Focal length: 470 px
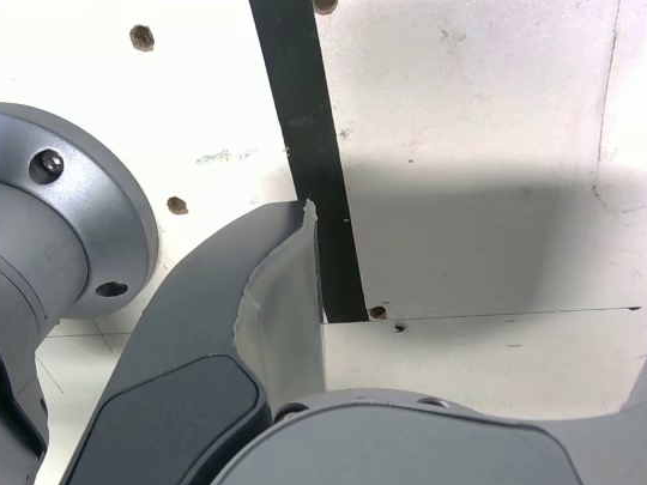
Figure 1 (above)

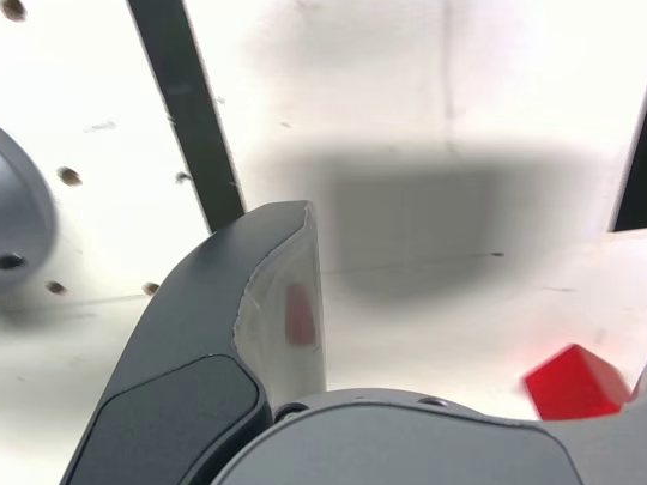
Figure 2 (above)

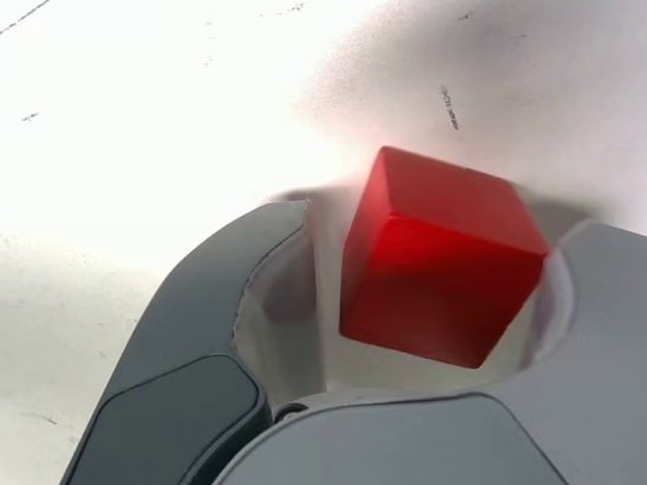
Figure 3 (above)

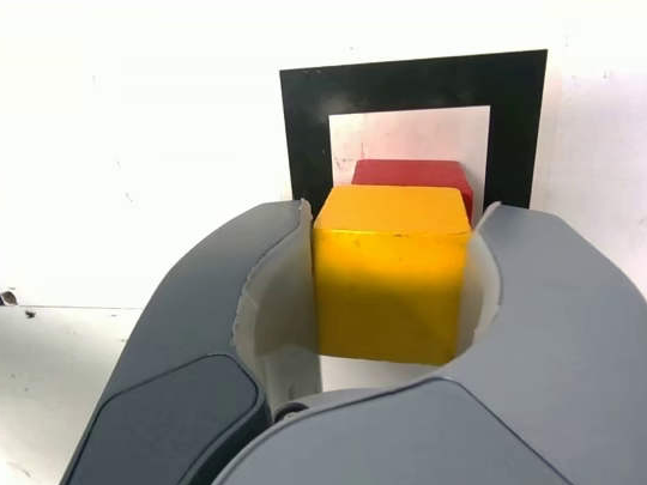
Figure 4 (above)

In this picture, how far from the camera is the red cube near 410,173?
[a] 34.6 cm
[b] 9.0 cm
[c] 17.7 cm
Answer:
c
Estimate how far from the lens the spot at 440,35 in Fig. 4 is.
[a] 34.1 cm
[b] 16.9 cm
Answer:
b
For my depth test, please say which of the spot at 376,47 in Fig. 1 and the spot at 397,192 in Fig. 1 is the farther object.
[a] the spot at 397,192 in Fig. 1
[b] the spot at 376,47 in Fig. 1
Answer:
a
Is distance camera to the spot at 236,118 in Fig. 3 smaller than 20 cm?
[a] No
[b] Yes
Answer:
b
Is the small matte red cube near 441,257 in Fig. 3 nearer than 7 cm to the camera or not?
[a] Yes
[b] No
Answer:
b
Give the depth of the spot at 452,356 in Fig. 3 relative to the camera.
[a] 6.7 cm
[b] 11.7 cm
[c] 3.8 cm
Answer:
b
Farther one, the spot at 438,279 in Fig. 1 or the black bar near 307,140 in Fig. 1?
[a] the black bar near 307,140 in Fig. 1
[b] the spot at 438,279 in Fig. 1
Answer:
b
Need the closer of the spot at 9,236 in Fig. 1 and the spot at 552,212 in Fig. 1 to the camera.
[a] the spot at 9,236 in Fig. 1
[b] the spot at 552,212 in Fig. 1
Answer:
a
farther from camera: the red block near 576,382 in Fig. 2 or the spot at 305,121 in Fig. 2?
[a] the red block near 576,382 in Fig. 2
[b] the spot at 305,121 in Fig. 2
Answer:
a
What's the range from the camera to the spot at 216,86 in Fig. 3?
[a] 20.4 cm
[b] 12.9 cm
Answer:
b
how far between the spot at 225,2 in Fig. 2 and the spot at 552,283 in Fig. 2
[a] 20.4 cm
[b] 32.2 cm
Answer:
a
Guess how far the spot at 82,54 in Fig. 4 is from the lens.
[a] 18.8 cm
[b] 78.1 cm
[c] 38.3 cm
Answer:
a
